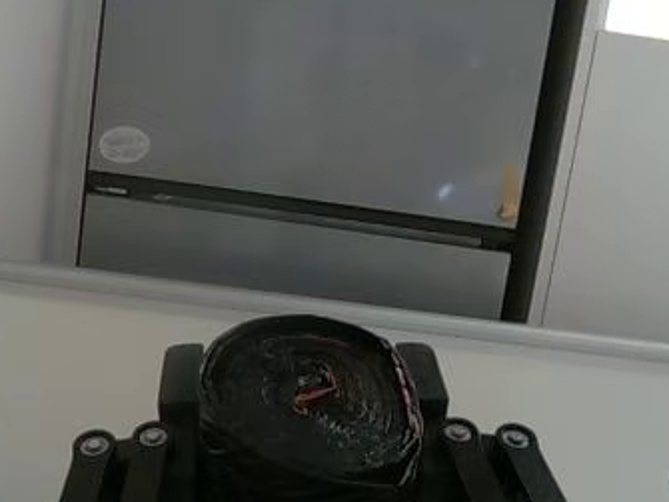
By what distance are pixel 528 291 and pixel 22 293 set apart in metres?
0.696

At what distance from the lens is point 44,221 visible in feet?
3.482

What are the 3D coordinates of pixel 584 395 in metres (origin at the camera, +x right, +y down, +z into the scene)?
(0.259, 0.150, 0.823)

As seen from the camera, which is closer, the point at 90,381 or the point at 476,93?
the point at 90,381

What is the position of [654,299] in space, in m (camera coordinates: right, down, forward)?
(0.454, 0.069, 1.139)

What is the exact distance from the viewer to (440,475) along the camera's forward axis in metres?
0.156

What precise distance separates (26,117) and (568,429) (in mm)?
716

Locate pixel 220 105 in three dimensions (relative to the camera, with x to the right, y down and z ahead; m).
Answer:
(-0.171, -0.217, 1.183)

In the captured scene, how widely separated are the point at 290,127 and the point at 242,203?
13.5 centimetres

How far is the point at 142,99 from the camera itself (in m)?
1.166

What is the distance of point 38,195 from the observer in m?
1.022

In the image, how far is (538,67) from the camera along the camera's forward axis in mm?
1218

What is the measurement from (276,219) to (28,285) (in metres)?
0.461

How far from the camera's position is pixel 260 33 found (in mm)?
1181

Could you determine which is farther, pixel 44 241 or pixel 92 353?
pixel 44 241

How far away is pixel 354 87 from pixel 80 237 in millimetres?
468

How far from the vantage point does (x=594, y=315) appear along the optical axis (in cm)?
113.5

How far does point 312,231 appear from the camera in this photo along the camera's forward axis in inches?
47.47

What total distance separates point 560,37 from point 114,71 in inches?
26.10

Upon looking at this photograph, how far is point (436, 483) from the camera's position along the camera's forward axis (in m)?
0.155
